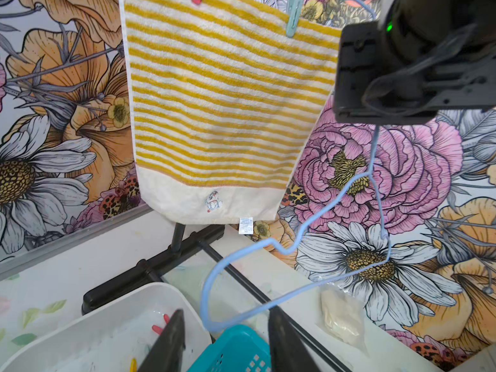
The in-plane displacement between the gripper axis and the cream towel at (231, 86) amounts to 0.1 inches to the right and 3.2 inches up.
The gripper-frame move from the fingertips to the mint clothespin at (291, 27) is 2.8 inches to the right, 5.4 inches up and 9.4 inches forward.
The planar move that aligns the end effector with the basket at (237, 356) is 0.6 inches to the right and 10.1 inches down.
The gripper's remaining advance to be level with the basket at (237, 356) is 4.8 inches.
